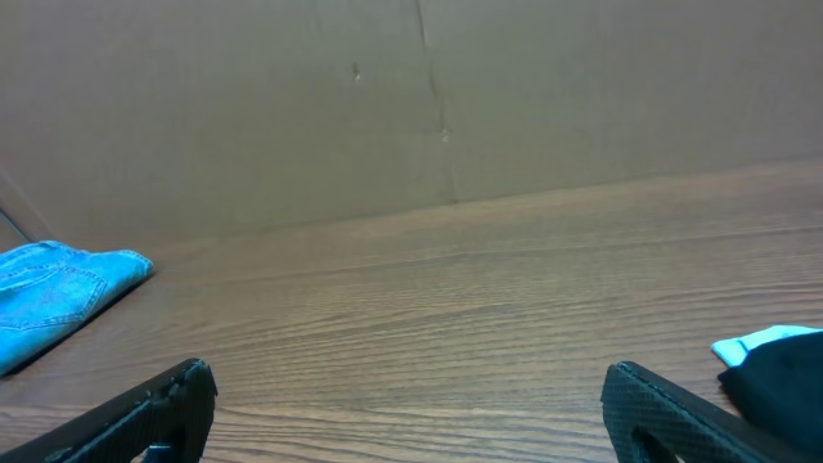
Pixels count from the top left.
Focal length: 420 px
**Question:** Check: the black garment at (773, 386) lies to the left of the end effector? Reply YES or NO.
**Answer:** NO.

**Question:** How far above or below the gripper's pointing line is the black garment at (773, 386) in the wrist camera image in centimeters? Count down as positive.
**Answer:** 10.9

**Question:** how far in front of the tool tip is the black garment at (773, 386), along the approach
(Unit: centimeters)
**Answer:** 10.8

